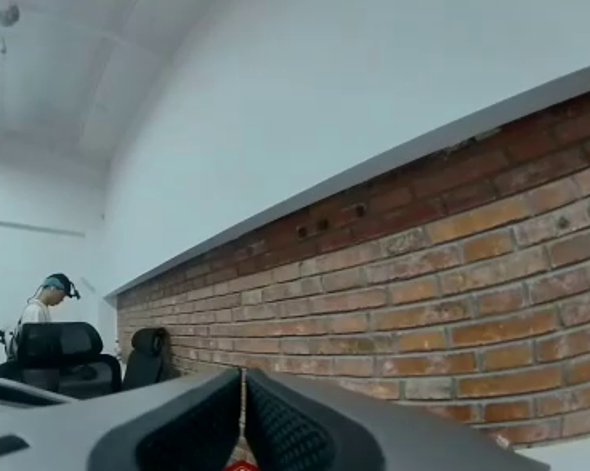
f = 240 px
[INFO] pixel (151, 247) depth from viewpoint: 3.9 ft
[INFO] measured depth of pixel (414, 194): 2.0 ft
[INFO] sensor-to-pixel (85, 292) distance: 6.4 ft
